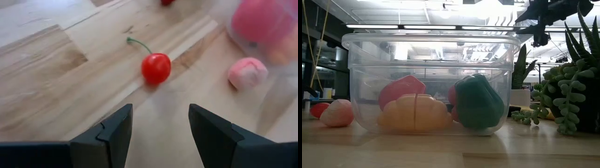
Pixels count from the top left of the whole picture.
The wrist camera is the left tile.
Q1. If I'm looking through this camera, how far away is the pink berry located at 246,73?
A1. 5.3 inches

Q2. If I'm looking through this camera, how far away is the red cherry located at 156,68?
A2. 4.7 inches

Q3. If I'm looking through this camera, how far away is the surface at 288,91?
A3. 6.9 inches

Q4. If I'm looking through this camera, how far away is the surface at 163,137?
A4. 4.6 inches

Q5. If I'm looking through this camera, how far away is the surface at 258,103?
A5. 6.1 inches

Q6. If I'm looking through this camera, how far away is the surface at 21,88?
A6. 3.9 inches

